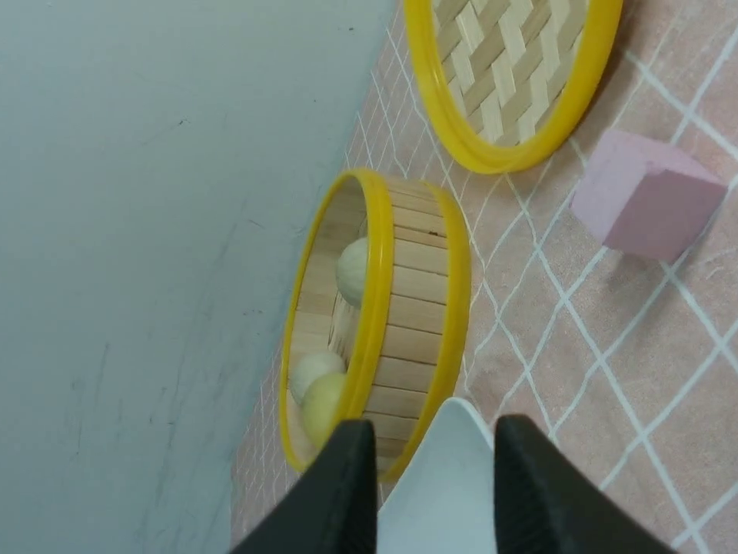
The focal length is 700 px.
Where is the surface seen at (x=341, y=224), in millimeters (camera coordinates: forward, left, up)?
(600, 23, 45)

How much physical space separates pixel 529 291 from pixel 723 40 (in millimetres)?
151

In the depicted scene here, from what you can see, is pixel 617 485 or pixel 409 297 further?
pixel 409 297

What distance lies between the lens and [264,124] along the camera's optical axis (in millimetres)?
837

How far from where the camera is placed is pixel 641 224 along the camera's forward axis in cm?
25.2

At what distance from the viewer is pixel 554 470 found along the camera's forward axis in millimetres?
93

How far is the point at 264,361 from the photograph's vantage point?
106.4 cm

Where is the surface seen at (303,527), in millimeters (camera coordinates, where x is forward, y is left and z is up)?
(81, 8, -29)

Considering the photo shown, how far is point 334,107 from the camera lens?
835 mm

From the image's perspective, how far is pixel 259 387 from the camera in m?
1.090

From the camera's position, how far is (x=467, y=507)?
36.7 centimetres

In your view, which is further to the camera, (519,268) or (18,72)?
(18,72)

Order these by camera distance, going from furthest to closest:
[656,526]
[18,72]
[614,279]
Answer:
[18,72] > [614,279] > [656,526]

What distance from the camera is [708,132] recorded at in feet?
0.867

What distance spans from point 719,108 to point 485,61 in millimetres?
207

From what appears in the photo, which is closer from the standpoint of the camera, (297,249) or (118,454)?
(297,249)

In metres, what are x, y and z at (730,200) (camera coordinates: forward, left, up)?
(0.247, -0.130, 0.028)

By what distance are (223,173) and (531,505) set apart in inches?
32.28

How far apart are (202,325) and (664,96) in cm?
81.0

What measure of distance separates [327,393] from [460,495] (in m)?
0.153

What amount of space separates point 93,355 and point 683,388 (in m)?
0.900

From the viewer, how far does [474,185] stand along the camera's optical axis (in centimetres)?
46.3

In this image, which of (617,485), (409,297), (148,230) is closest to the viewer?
(617,485)
